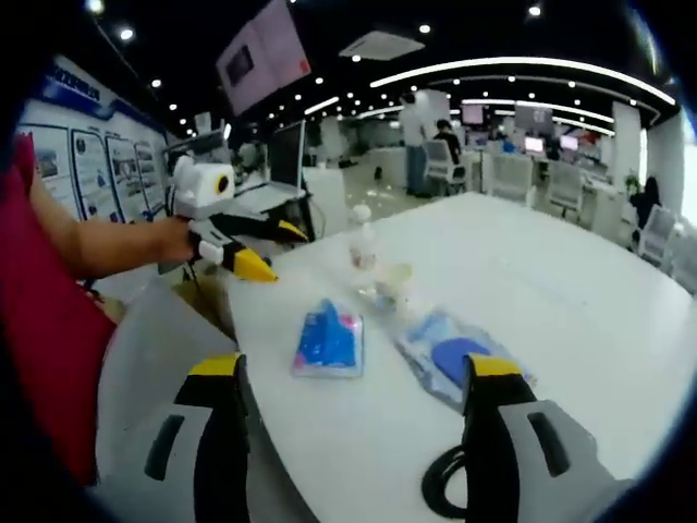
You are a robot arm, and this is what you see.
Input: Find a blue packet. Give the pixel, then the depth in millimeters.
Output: x=327, y=338, 334mm
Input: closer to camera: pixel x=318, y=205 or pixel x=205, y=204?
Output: pixel x=205, y=204
